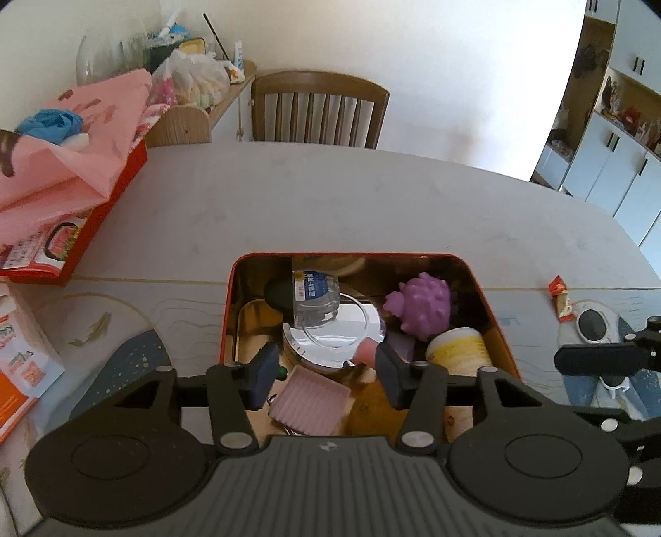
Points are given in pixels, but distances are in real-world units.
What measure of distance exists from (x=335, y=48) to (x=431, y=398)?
43.55 inches

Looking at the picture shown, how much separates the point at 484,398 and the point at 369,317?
0.508 ft

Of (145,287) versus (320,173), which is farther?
(320,173)

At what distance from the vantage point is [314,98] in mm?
934

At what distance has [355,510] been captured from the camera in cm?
3.8

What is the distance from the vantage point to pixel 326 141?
3.426 ft

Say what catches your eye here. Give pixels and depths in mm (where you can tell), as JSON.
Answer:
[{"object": "white-and-yellow bottle", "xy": [457, 351], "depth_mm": 191}, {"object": "pink ribbed dish", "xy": [308, 400], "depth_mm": 185}, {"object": "wooden chair", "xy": [322, 83], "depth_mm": 877}, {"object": "clear bottle", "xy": [314, 298]}, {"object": "orange-and-white pack", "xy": [21, 364]}, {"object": "wrapped candy", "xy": [562, 300], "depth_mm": 289}]

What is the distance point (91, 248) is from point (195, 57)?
44.5 centimetres

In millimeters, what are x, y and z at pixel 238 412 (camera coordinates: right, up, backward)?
(-23, -35, -71)

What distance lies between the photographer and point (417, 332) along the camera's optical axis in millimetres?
221

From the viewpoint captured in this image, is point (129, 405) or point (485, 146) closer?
point (129, 405)

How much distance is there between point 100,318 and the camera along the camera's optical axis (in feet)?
0.749

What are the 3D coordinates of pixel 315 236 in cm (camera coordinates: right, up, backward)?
(-1.3, 4.2, -33.2)

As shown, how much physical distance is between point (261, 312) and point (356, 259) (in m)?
0.088

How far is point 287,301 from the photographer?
211 mm

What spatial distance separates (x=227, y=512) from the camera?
1.47 inches

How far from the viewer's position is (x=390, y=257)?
23.3 centimetres
